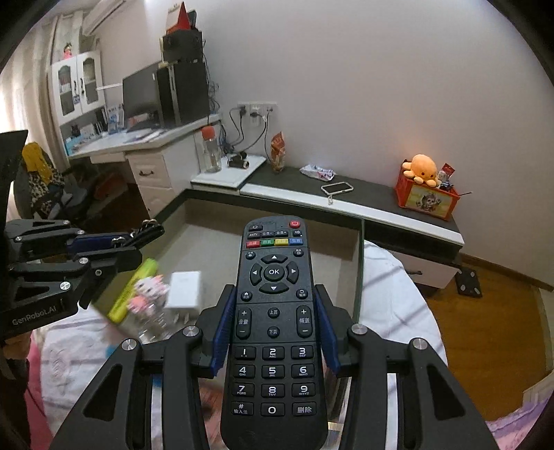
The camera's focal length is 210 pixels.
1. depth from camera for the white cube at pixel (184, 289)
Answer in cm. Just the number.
22
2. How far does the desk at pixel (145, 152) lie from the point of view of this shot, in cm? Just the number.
85
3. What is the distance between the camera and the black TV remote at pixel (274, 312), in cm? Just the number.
10
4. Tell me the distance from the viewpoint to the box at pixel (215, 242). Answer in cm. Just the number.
31
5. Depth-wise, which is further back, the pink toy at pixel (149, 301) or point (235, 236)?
point (235, 236)
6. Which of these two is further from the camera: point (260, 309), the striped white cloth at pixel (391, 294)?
striped white cloth at pixel (391, 294)
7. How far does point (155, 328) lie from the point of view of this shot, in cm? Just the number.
19
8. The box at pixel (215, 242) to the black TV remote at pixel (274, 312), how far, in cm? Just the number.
23
